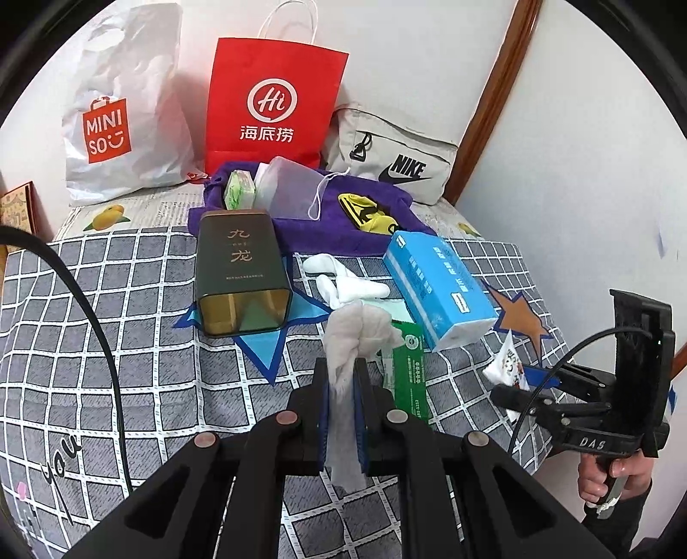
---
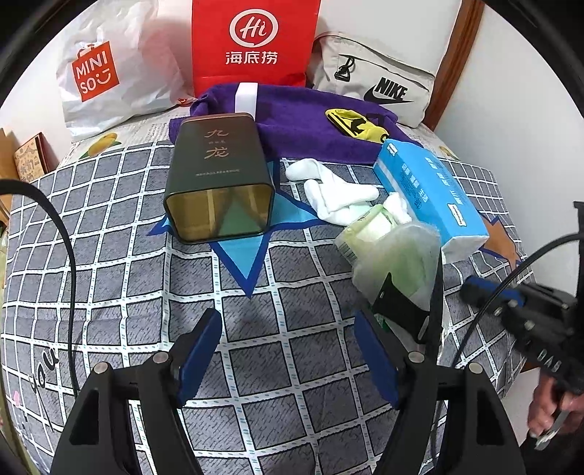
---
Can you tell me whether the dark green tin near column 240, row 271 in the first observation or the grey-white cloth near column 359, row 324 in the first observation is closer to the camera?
the grey-white cloth
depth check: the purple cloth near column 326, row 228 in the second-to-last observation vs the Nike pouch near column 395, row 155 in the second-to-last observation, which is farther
the Nike pouch
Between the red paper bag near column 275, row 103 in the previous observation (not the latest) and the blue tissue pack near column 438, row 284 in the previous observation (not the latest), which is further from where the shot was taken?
the red paper bag
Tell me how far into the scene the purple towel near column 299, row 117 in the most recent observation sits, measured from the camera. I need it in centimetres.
around 32.4cm
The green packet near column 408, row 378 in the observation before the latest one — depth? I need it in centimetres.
around 24.2cm
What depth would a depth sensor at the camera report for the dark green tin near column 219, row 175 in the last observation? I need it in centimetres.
around 14.1cm
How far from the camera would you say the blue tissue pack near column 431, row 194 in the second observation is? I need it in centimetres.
around 18.6cm
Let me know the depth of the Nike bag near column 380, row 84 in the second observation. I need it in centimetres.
around 34.4cm
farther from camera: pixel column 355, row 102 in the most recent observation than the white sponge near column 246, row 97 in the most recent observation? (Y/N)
Y
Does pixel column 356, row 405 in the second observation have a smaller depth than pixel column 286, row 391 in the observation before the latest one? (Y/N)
Y
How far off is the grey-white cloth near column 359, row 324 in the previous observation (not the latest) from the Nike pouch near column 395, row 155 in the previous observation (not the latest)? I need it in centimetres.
around 47.7cm
